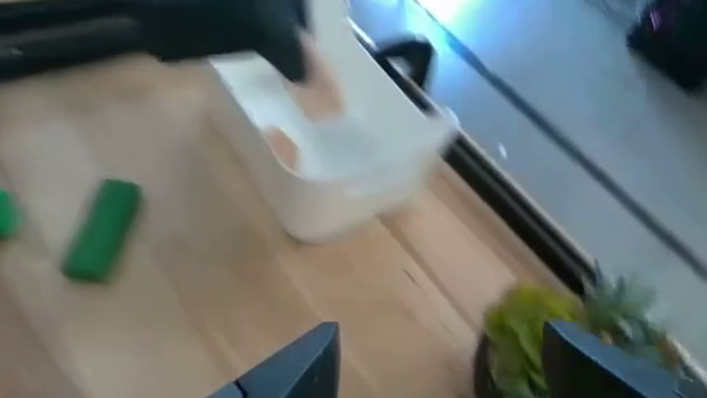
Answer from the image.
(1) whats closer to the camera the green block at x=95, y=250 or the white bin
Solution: the green block
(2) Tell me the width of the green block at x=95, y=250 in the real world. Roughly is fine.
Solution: 25 millimetres
